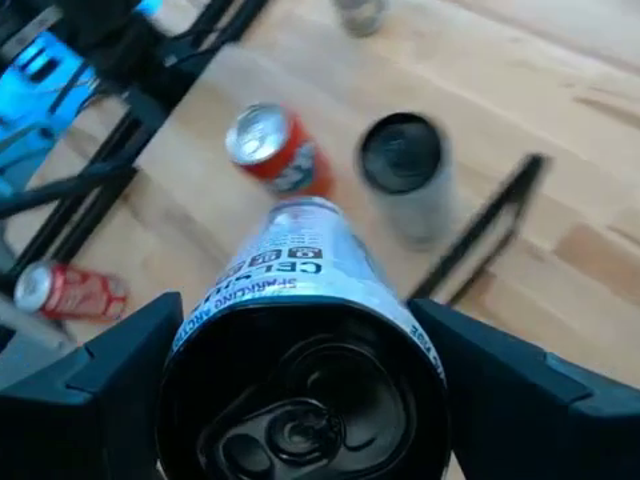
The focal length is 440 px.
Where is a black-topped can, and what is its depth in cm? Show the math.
Pixel: (406, 158)
Opposite edges: (377, 201), (450, 157)
Size in the image = √((450 - 377)² + (201 - 157)²) = 85 px
Physical size ≈ 4.9 cm
Distance = focal length × physical size / size in the image = 440 × 4.9 / 85 = 25.4 cm
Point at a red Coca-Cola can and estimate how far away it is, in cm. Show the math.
Pixel: (67, 292)
Opposite edges: (17, 283), (126, 304)
Size in the image = √((126 - 17)² + (304 - 283)²) = 111 px
Physical size ≈ 13.0 cm
Distance = focal length × physical size / size in the image = 440 × 13.0 / 111 = 51.5 cm
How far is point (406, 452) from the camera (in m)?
0.078
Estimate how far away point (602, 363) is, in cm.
36.1
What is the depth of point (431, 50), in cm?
48.8
